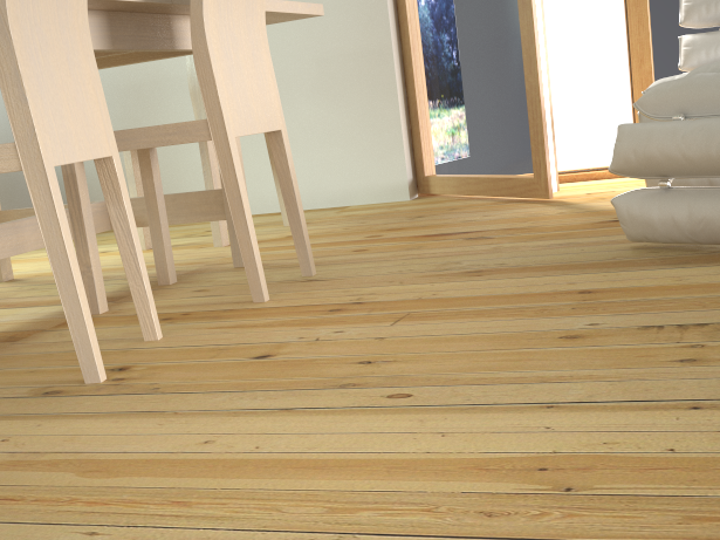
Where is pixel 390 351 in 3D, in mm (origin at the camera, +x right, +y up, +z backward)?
(53, -143, -1804)

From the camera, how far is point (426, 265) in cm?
268

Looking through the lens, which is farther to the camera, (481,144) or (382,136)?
(382,136)

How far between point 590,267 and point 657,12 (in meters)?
2.12

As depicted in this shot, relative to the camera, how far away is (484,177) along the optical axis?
13.2ft

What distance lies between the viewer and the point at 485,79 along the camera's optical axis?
3935 millimetres

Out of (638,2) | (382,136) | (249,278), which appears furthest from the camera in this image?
(382,136)

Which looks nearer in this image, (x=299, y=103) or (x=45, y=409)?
(x=45, y=409)

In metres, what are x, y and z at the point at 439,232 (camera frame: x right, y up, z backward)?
(0.25, 0.12, -3.28)

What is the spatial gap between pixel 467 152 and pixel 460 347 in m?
2.44

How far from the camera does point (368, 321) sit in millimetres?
2077

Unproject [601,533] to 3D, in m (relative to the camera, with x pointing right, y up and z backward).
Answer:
(0.23, -0.25, -0.99)

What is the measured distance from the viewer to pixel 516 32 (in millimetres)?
3706

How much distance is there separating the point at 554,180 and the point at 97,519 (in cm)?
278

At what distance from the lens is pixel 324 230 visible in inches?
147

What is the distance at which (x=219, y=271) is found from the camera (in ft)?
9.95

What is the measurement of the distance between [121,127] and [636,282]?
322cm

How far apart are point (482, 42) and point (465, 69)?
0.16 m

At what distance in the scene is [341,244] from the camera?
3293 mm

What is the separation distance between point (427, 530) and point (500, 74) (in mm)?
2998

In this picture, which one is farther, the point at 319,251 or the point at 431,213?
the point at 431,213

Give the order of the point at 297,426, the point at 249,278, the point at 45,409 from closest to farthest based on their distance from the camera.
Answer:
the point at 297,426 < the point at 45,409 < the point at 249,278

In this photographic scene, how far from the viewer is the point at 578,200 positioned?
3.65m
